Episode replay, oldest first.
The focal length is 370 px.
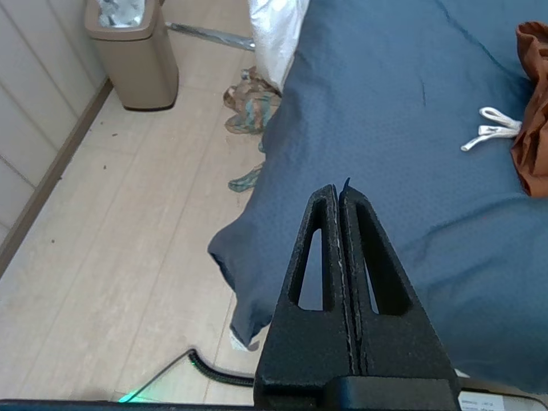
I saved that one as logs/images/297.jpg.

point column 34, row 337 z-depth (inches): 32.1
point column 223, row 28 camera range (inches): 50.0
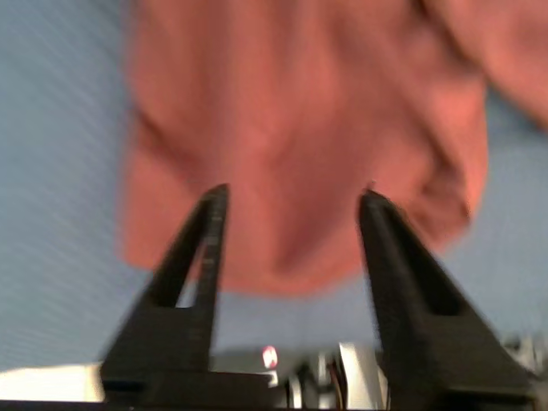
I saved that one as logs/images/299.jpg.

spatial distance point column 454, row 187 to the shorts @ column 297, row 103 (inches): 4.5
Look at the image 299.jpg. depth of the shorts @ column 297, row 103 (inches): 7.9
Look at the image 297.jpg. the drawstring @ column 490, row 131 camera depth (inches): 18.2
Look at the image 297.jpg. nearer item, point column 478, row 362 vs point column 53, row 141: point column 478, row 362
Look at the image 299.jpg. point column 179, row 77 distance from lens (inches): 7.7
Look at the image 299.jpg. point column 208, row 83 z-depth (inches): 7.7
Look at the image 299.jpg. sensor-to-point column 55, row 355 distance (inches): 8.6
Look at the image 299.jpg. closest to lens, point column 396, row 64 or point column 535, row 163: point column 396, row 64
